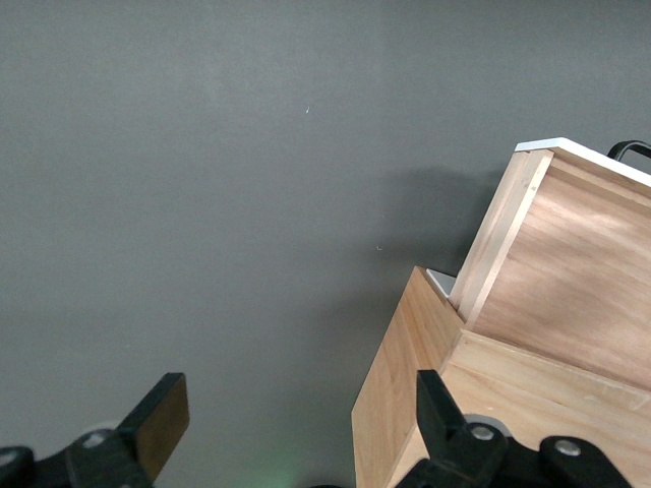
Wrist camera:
Comparing how far pixel <282, 400> and pixel <583, 324> are from the camera, the nearer is pixel <583, 324>.
Between pixel <92, 214> and pixel <376, 324>, the distance is forty-three centimetres.
From where the picture was taken, pixel <92, 214> is about fifty-four centimetres away.
